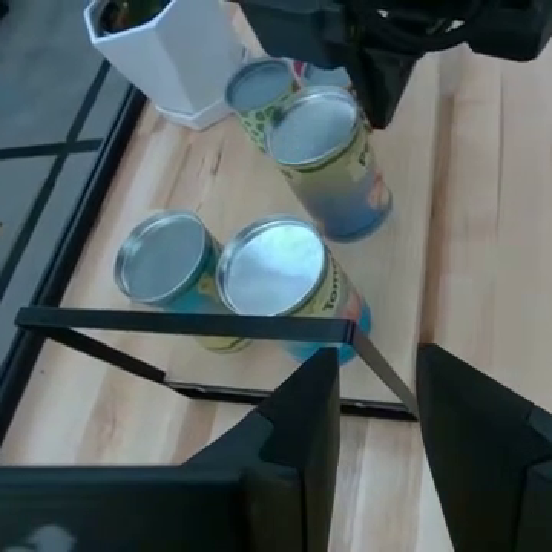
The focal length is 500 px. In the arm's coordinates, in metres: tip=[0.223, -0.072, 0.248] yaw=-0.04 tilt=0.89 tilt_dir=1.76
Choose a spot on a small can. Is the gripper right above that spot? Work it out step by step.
Small can: pixel (282, 278)
Going straight down, the gripper lands at: (458, 496)
Gap right in the image ≈ -0.075 m
Gap up in the image ≈ 0.104 m
Image right, in the arm's axes = (cos(yaw), sin(yaw)) = (cos(-0.04), sin(-0.04)) = (0.999, -0.040)
Image up, in the arm's axes = (-sin(yaw), cos(yaw)) = (0.040, 0.999)
Move = gap right × image right + gap up × image up = -0.075 × (0.999, -0.040) + 0.104 × (0.040, 0.999) = (-0.071, 0.107) m
New position = tip + move = (0.223, -0.072) + (-0.071, 0.107) = (0.152, 0.035) m
Length of the move = √((-0.071)² + 0.107²) = 0.128 m
Lined up (within 0.02 m)? 0.128 ≥ 0.02, so no
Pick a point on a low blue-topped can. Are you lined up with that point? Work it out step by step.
Low blue-topped can: pixel (319, 151)
Going straight down, the gripper lands at: (458, 496)
Gap right in the image ≈ -0.053 m
Gap up in the image ≈ 0.195 m
Image right, in the arm's axes = (cos(yaw), sin(yaw)) = (cos(-0.04), sin(-0.04)) = (0.999, -0.040)
Image up, in the arm's axes = (-sin(yaw), cos(yaw)) = (0.040, 0.999)
Move = gap right × image right + gap up × image up = -0.053 × (0.999, -0.040) + 0.195 × (0.040, 0.999) = (-0.045, 0.197) m
New position = tip + move = (0.223, -0.072) + (-0.045, 0.197) = (0.178, 0.125) m
Length of the move = √((-0.045)² + 0.197²) = 0.202 m
Lined up (within 0.02 m)? 0.202 ≥ 0.02, so no
